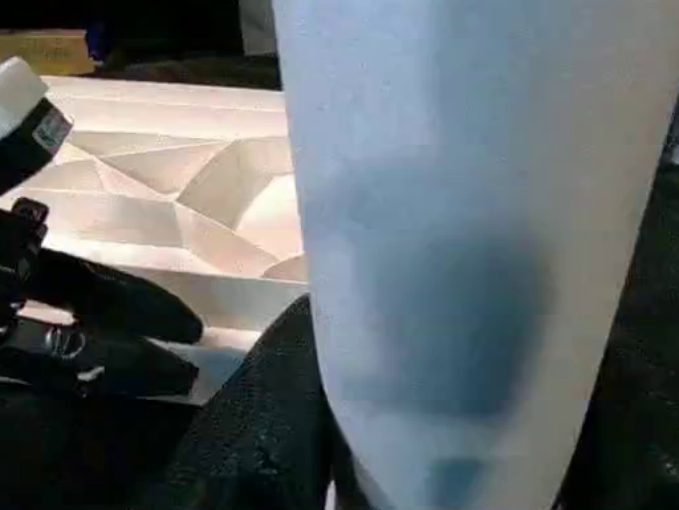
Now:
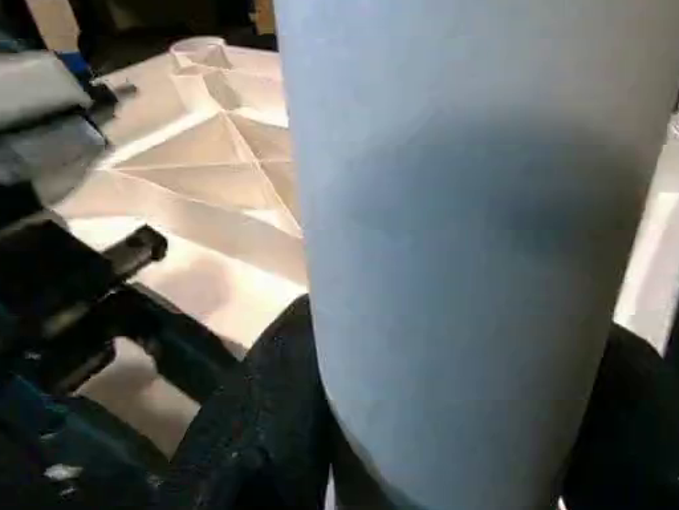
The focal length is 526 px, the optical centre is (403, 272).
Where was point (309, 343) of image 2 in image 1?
on the gripper
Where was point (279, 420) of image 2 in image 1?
on the gripper
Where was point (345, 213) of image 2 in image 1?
moved
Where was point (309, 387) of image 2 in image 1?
on the gripper
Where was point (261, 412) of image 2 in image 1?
on the gripper
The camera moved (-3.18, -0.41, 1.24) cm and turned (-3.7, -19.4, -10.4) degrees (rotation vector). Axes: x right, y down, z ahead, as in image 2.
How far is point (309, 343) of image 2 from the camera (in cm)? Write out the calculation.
In image 1: it moves with the camera, so can't triangulate
Depth ≈ 7.9 cm
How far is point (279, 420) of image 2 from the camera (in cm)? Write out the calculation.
In image 1: it moves with the camera, so can't triangulate
Depth ≈ 6.6 cm
